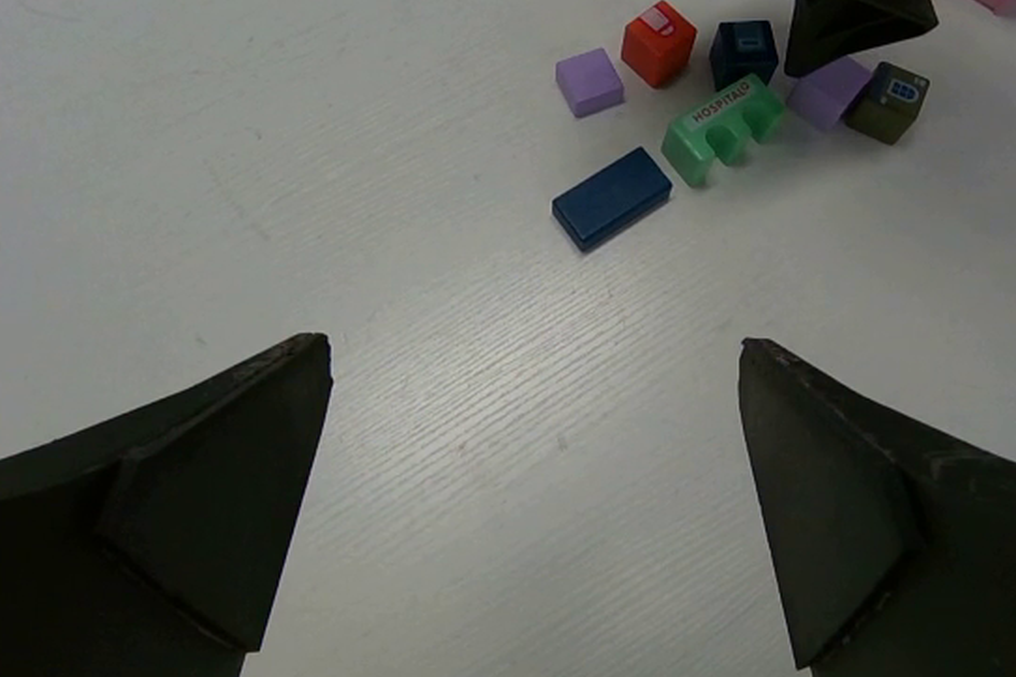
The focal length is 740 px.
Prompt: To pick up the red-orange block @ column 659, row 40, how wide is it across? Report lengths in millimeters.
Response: Approx. 40 mm

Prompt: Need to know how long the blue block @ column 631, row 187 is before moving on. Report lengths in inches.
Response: Approx. 2.4 in

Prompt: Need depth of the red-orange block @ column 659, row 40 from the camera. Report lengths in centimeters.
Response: Approx. 40.6 cm

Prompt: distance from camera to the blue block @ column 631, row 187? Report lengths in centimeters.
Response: Approx. 39.2 cm

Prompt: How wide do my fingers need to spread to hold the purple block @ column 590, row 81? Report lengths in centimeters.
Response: Approx. 3.2 cm

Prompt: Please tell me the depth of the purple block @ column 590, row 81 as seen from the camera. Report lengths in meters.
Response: Approx. 0.415 m

